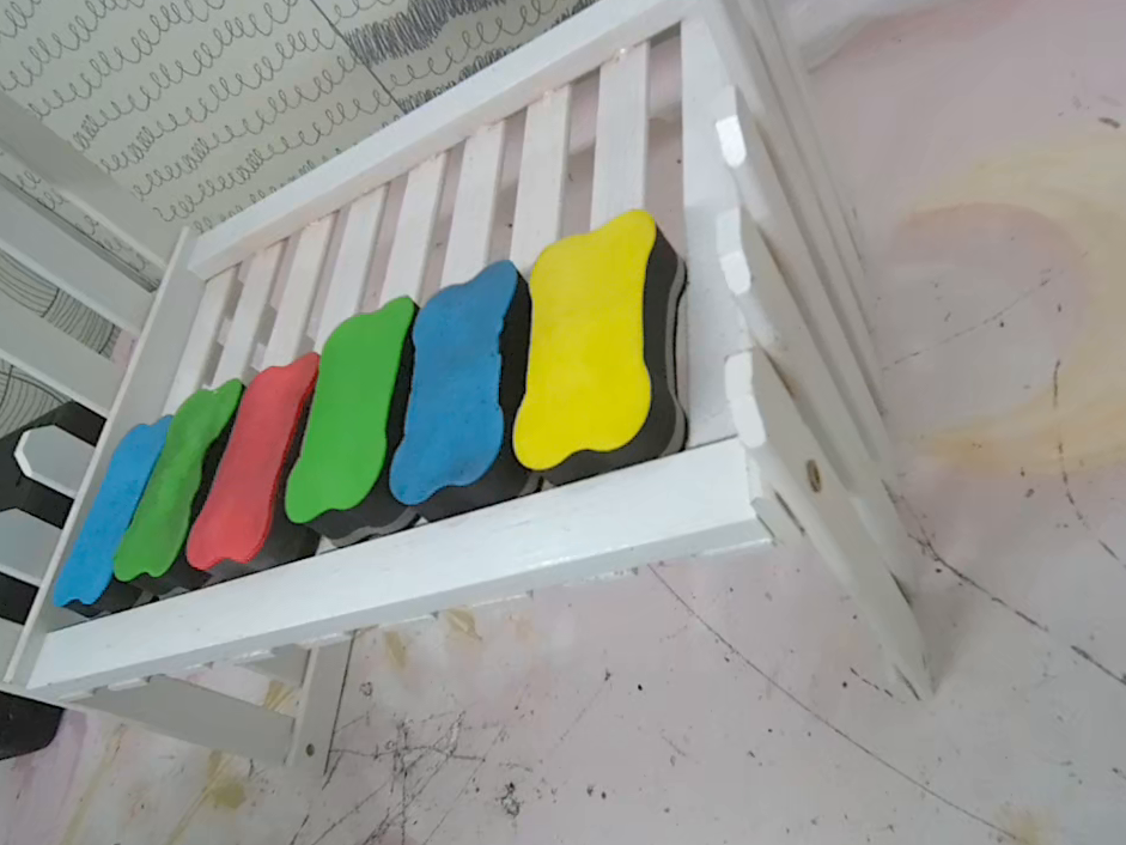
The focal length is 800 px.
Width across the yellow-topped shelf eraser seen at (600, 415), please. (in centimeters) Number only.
3.8
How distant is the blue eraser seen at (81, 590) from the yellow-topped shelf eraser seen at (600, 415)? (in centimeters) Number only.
21.0
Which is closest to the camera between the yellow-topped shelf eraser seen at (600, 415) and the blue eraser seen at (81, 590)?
yellow-topped shelf eraser
